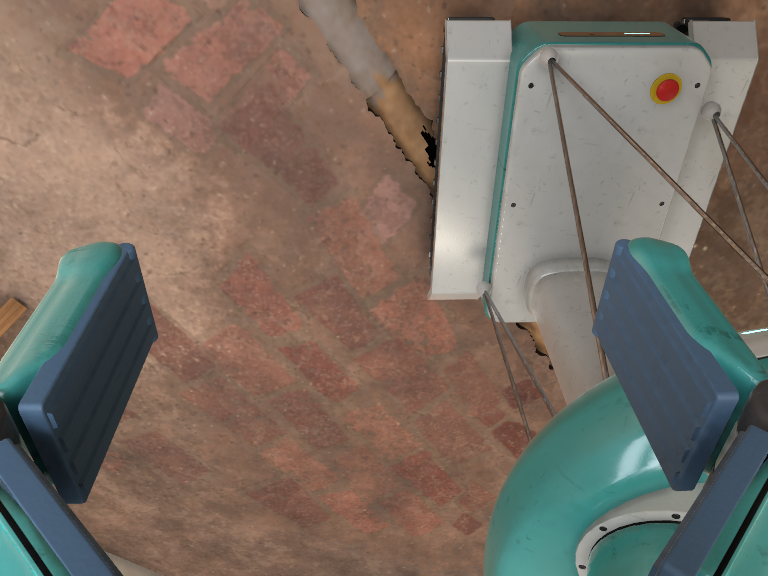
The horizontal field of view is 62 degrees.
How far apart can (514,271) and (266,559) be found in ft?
4.867

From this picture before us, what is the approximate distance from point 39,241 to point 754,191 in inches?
59.56

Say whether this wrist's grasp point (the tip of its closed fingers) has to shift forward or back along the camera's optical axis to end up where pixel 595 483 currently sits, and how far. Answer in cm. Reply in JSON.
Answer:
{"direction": "forward", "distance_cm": 34.4}

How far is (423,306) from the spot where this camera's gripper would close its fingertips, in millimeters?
1367

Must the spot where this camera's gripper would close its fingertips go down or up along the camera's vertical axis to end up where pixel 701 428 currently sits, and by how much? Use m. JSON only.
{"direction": "down", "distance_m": 0.022}

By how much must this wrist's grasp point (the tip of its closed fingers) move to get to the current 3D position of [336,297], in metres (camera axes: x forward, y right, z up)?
(1.339, -0.108, -0.022)

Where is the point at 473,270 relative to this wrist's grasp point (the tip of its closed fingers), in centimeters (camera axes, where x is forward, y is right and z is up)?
(110.6, 17.5, 3.4)

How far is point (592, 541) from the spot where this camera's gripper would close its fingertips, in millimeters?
446

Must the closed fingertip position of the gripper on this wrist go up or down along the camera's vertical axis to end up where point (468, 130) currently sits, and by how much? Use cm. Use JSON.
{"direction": "up", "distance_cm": 26.4}

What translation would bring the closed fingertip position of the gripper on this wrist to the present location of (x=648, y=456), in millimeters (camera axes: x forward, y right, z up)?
(330, 194, -123)

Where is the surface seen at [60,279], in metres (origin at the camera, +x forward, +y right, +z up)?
(0.117, -0.059, 0.002)

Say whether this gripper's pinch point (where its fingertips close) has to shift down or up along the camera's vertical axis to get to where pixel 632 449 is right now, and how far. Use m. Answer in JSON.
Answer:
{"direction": "down", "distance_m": 0.119}

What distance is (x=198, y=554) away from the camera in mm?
2101

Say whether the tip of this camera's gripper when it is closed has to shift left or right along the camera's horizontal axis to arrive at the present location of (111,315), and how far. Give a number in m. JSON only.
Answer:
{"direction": "left", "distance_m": 0.048}

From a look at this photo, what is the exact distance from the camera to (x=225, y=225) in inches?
53.12

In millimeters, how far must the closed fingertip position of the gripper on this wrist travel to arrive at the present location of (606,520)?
423

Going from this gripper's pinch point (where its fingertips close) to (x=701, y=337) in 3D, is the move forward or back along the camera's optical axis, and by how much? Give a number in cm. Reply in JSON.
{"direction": "back", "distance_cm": 3.1}

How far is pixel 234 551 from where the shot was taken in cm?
209.7

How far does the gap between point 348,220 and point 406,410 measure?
2.000ft

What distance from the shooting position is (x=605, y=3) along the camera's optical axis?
3.630ft
